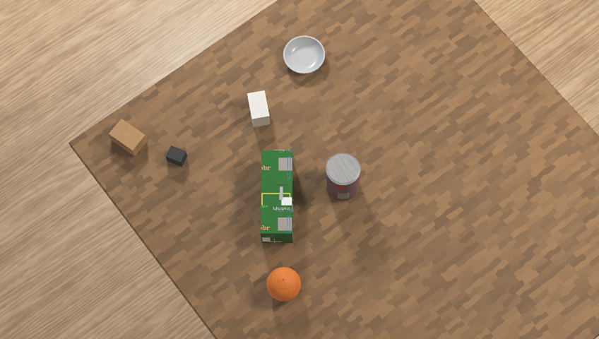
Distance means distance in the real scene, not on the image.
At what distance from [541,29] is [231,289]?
5.268 ft

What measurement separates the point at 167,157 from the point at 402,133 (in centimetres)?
52.9

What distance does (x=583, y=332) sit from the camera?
2.69m

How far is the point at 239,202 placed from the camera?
2.81m

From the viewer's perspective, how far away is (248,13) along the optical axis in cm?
392.9

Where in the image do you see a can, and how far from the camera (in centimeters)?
[342,176], 271.0 centimeters

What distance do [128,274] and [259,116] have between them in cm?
99.6

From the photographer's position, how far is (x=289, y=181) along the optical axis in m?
2.75

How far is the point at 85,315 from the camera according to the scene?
360.0 cm

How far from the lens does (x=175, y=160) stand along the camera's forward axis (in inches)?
110.91

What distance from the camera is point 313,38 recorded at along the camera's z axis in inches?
115.14

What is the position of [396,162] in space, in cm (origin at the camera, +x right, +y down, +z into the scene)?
(21.6, -1.5, 283.7)

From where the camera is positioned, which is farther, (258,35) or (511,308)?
(258,35)

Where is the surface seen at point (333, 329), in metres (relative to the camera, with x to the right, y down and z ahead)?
(0.071, 0.339, 2.706)

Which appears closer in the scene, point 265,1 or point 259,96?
point 259,96

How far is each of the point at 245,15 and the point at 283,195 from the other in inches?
51.41

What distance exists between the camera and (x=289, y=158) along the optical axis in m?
2.77
